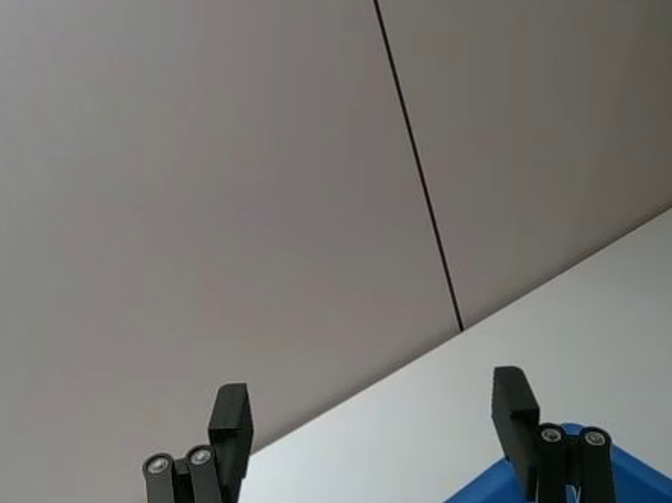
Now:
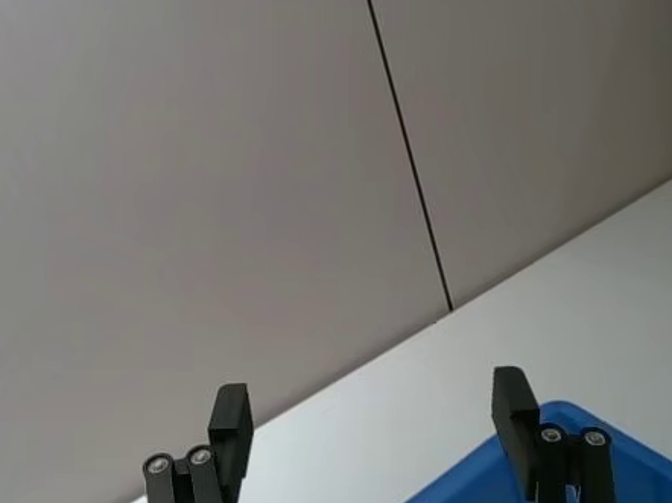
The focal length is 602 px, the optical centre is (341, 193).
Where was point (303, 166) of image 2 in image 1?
[315, 182]
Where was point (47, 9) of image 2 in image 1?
[68, 27]
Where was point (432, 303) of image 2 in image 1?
[443, 321]
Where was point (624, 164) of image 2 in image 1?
[637, 184]
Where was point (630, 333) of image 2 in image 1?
[643, 354]
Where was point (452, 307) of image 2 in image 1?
[462, 326]
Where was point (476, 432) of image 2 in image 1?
[487, 456]
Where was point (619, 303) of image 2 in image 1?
[632, 323]
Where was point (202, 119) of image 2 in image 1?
[217, 135]
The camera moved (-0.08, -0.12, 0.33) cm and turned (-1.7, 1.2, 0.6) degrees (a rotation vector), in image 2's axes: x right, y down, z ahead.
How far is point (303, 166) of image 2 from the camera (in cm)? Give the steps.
Same point in image 1: (315, 182)
Lens distortion: small
Corrected for the turn = (315, 182) rotated by (1.7, -1.2, -0.6) degrees = (302, 164)
Parallax in y = 164 - 166 = -2 px, too small to triangulate
Depth ≈ 51.8 cm
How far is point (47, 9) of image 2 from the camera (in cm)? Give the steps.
Same point in image 1: (68, 27)
Lens distortion: small
Corrected for the turn = (68, 27) rotated by (1.7, -1.2, -0.6) degrees = (48, 9)
Parallax in x = 48 - 47 = 1 px, too small to triangulate
Depth ≈ 41.0 cm
